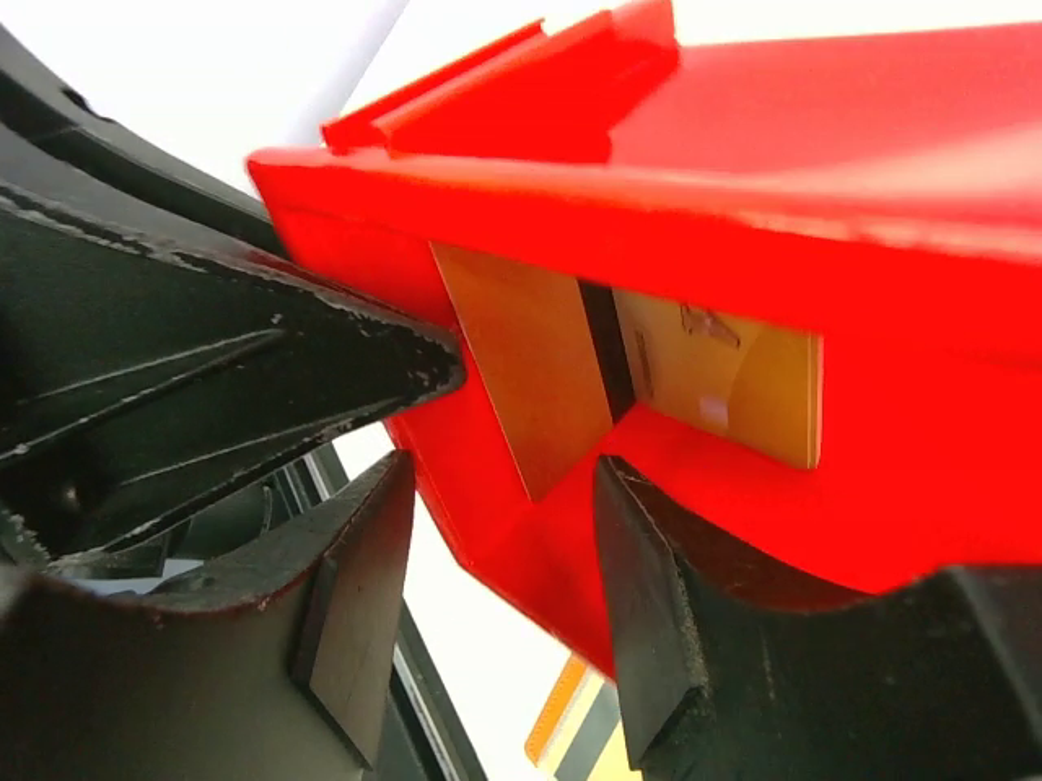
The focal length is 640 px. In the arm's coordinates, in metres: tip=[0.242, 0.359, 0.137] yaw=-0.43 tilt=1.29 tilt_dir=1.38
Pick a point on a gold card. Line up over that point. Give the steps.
Gold card: at (769, 375)
Where the gripper would land: (579, 488)
Offset right in the picture: about 0.054 m
Offset up in the picture: about 0.018 m
Picture right, in the arm's axes = (cos(yaw), sin(yaw)) = (cos(-0.43), sin(-0.43)) = (0.909, -0.417)
Picture up, in the arm's axes = (-sin(yaw), cos(yaw)) = (0.417, 0.909)
Move = offset right * picture right + offset up * picture up = 0.054 * (0.909, -0.417) + 0.018 * (0.417, 0.909) = (0.057, -0.006) m
New position = tip + move = (0.242, 0.359) + (0.057, -0.006) = (0.299, 0.353) m
Distance to move = sqrt(0.057^2 + (-0.006)^2) = 0.057 m
Lined up before moving (within 0.02 m)? 0.057 >= 0.02, so no
